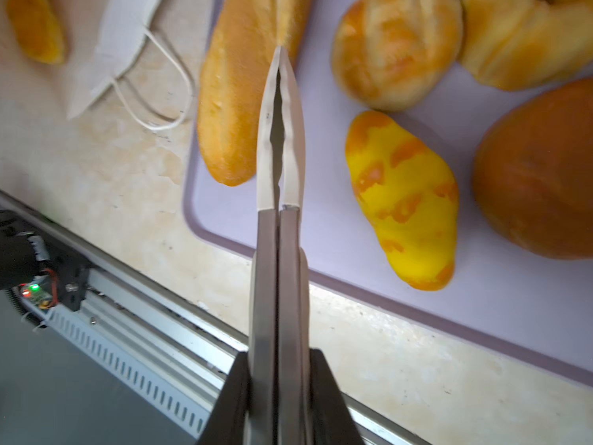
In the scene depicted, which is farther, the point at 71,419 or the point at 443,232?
the point at 71,419

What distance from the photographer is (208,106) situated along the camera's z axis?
0.657 ft

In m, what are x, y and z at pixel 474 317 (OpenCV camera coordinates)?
(0.129, 0.065, 0.209)

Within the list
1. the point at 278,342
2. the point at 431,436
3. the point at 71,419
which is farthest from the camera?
the point at 71,419

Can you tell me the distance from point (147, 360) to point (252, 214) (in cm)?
21.6

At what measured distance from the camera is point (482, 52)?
0.170 m

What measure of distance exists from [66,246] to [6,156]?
18.2 cm

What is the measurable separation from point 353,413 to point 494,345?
0.123 m

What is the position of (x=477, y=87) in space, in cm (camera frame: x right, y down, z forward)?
(12.4, -8.8, 19.5)

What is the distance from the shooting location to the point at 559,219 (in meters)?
0.153

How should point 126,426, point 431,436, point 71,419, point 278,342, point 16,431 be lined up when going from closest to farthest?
point 278,342 → point 431,436 → point 126,426 → point 71,419 → point 16,431

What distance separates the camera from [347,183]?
22.5 cm

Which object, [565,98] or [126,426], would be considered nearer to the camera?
[565,98]

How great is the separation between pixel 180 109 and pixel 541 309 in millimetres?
338

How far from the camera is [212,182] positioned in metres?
0.260

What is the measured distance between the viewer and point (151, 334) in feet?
0.986

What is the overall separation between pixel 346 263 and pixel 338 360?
0.083m

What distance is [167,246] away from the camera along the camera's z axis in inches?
11.23

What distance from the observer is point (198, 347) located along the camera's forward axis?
0.283m

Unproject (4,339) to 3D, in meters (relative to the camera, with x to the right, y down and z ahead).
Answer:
(-0.473, 0.177, 0.389)

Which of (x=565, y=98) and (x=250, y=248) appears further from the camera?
(x=250, y=248)

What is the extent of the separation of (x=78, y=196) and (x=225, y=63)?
0.277m

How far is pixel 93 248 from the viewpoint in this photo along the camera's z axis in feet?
1.047
